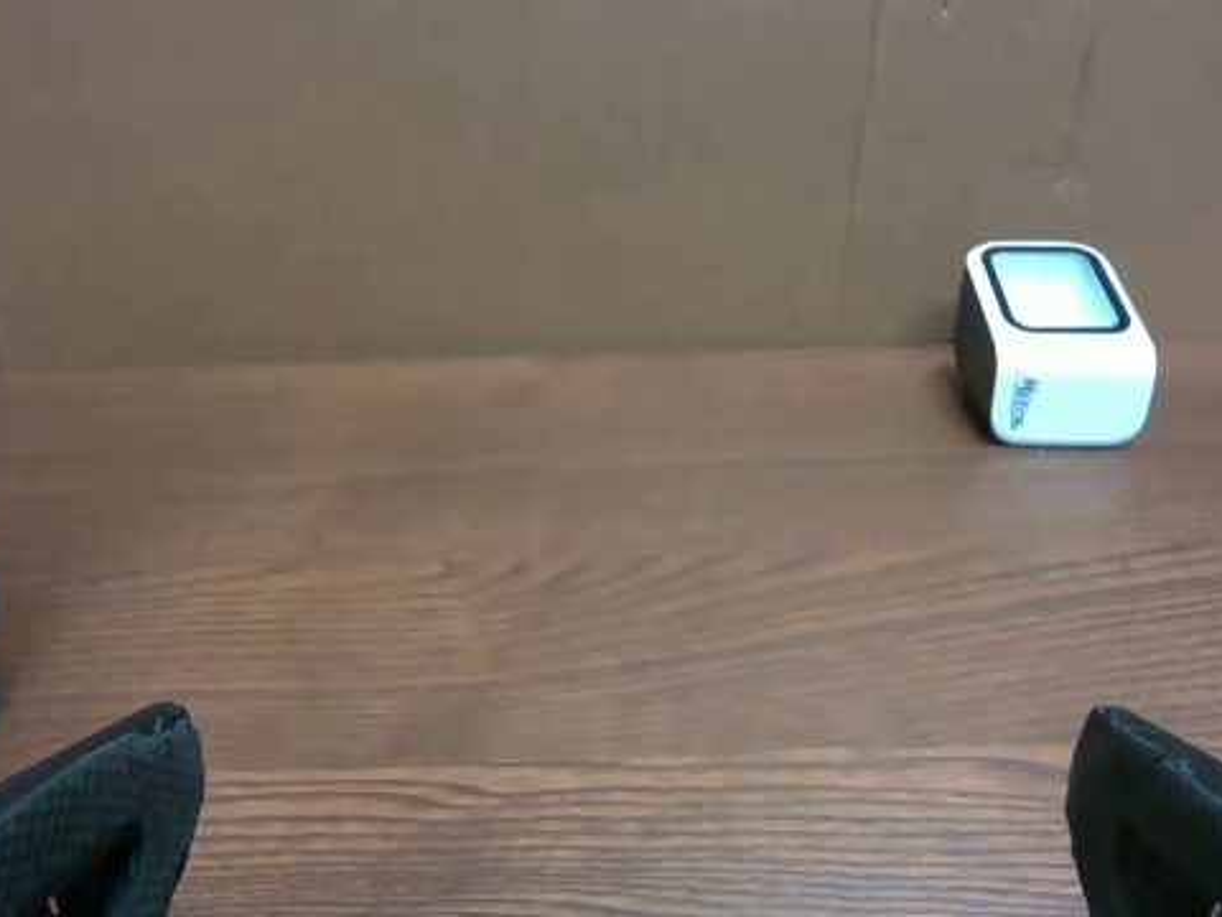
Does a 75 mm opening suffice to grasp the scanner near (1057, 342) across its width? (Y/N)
N
